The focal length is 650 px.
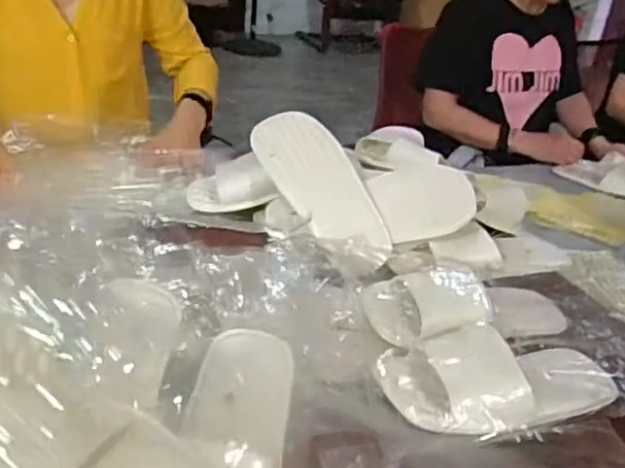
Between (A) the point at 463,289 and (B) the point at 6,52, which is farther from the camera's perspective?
(B) the point at 6,52

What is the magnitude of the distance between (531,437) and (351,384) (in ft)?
0.584

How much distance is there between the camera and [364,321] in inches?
27.62

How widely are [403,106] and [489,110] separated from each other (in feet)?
1.182

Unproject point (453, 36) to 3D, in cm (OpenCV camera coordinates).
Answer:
(38.3, -53.7, 177.4)

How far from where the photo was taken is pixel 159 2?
1.205 metres

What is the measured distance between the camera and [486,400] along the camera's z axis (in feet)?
1.971

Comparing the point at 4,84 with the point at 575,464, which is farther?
the point at 4,84

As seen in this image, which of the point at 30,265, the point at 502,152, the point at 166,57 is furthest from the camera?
the point at 502,152

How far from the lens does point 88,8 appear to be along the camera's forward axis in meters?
1.112

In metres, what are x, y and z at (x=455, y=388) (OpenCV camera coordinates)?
(0.134, 0.145, 0.613)

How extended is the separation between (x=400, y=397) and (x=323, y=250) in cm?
22.0

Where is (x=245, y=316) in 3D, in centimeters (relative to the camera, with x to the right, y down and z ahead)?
(-6.5, 7.9, 62.7)

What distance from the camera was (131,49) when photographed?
1.204 m

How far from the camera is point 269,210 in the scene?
0.905 m

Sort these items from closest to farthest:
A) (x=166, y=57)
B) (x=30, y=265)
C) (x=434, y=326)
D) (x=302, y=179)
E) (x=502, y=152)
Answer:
(x=30, y=265), (x=434, y=326), (x=302, y=179), (x=166, y=57), (x=502, y=152)

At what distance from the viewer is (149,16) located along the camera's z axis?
3.979 ft

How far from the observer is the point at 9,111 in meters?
1.142

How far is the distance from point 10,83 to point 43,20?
128 mm

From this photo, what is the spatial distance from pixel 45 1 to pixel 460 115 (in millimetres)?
1054

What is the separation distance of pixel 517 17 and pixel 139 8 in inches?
38.16

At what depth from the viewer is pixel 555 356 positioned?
0.666 metres
